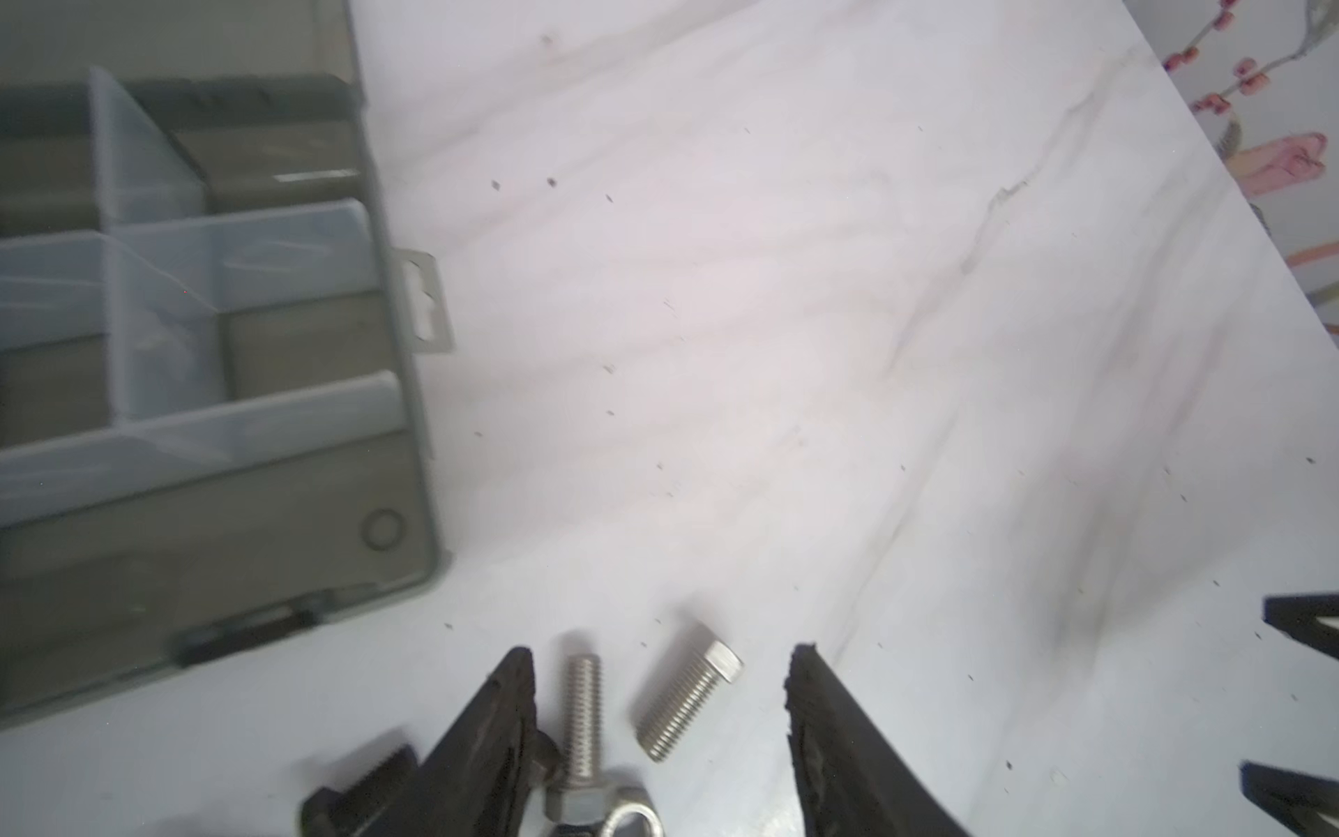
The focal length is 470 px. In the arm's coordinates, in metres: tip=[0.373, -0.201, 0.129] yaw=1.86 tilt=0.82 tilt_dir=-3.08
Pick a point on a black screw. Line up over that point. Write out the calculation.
Black screw: at (362, 783)
Where the gripper would land: (595, 624)
Error right in the picture ≈ -0.080 m
Error up in the picture ≈ -0.045 m
Picture right, in the arm's axes = (cos(yaw), sin(yaw)) = (cos(1.86), sin(1.86)) = (-0.285, 0.958)
Picture up, in the arm's axes = (-sin(yaw), cos(yaw)) = (-0.958, -0.285)
Move = error right * picture right + error up * picture up = -0.080 * (-0.285, 0.958) + (-0.045) * (-0.958, -0.285) = (0.066, -0.064) m
Target = tip + move = (0.373, -0.201) + (0.066, -0.064) = (0.439, -0.265) m
Distance to move = sqrt(0.066^2 + (-0.064)^2) = 0.092 m
Lined up before the move (within 0.02 m)? 0.092 >= 0.02, so no
